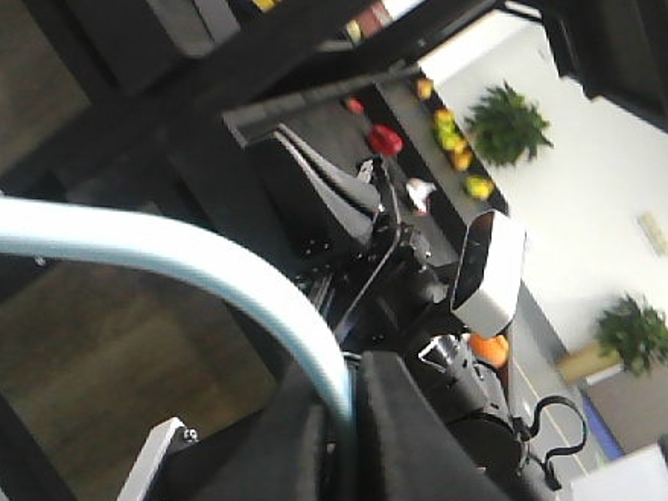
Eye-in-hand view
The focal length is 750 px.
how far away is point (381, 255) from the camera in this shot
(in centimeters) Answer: Approx. 40.1 centimeters
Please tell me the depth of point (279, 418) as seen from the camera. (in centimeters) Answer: Approx. 9.4 centimeters
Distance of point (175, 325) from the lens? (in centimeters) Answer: Approx. 131.5 centimeters
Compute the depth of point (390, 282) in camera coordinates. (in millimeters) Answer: Approx. 406 millimeters
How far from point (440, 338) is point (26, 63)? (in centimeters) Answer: Approx. 107.1 centimeters
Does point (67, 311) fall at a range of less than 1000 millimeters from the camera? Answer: No
